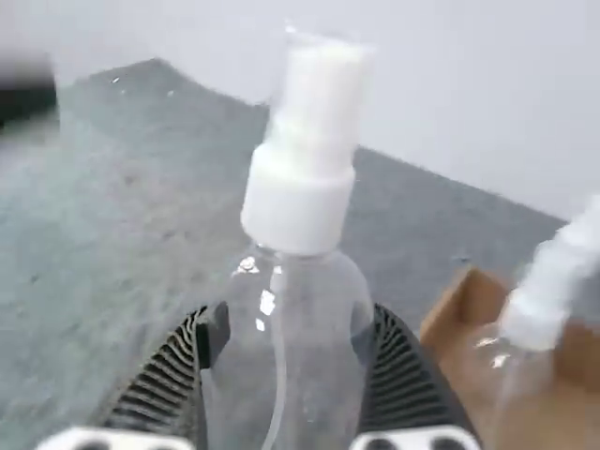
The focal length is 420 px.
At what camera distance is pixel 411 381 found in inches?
3.57

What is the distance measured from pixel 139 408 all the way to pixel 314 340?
1.55 inches

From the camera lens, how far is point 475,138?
54.0 centimetres

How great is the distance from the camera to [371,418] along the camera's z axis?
0.274ft

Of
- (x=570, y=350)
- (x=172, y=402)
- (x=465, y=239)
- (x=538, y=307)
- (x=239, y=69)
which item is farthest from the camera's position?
(x=239, y=69)

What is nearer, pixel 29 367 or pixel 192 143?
pixel 29 367

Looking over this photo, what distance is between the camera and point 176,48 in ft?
2.47

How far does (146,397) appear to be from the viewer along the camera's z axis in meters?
0.09

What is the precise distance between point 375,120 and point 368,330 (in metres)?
0.53

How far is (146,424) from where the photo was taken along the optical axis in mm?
80

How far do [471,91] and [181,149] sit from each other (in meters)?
0.37

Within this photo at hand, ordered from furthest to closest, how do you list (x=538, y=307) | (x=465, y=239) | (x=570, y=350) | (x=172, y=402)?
(x=465, y=239), (x=570, y=350), (x=538, y=307), (x=172, y=402)

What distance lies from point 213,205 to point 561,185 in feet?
1.38

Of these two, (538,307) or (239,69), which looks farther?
(239,69)

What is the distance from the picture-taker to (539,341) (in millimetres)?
226

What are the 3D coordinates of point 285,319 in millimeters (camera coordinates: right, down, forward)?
(-5, 22, 98)

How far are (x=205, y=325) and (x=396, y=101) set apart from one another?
0.52 m

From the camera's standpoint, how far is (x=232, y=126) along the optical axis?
24.69 inches

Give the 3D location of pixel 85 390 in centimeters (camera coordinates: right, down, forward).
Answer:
(-14.9, 11.0, 28.4)

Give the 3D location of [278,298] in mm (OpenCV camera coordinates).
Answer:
(-7, 16, 96)

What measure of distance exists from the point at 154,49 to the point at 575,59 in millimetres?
672

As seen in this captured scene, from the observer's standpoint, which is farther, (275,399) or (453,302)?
(453,302)

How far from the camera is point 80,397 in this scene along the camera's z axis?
0.920 ft
